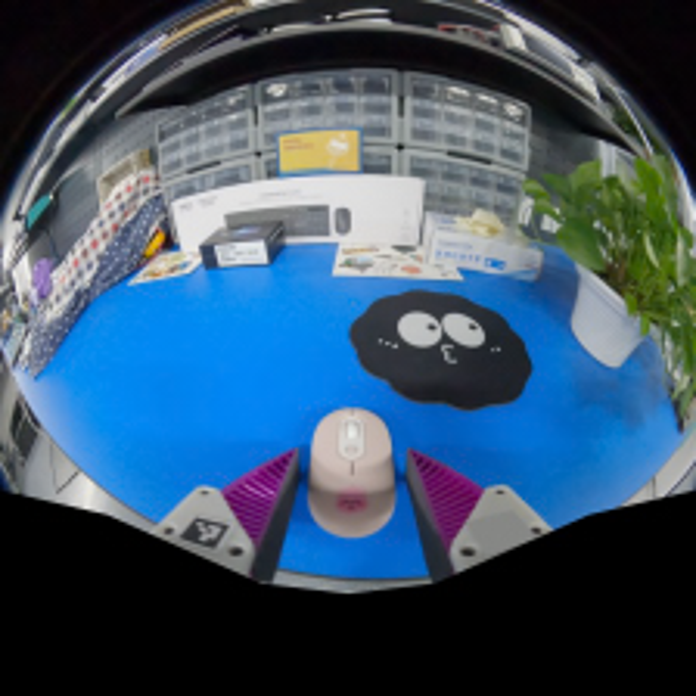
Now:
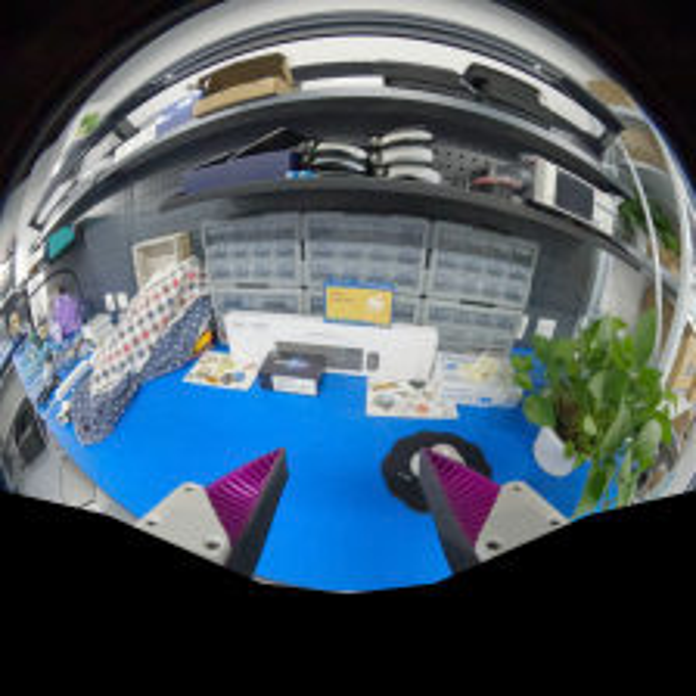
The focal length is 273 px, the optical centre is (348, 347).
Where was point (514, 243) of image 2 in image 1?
[500, 98]
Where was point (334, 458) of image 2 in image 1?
[280, 324]
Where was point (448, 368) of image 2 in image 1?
[443, 221]
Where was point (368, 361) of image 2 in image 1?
[336, 222]
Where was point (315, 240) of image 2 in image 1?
[269, 103]
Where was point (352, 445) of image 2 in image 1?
[309, 308]
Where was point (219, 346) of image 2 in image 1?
[172, 247]
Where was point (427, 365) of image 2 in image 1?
[414, 223]
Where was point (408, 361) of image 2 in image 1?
[389, 219]
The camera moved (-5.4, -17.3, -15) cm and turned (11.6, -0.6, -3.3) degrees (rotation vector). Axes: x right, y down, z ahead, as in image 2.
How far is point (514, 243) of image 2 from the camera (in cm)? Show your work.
Same point in image 1: (500, 98)
Lens distortion: too large to triangulate
Estimated depth ~ 52.0 cm
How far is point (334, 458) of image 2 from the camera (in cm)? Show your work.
Same point in image 1: (280, 324)
Lens distortion: too large to triangulate
Estimated depth ~ 47.9 cm
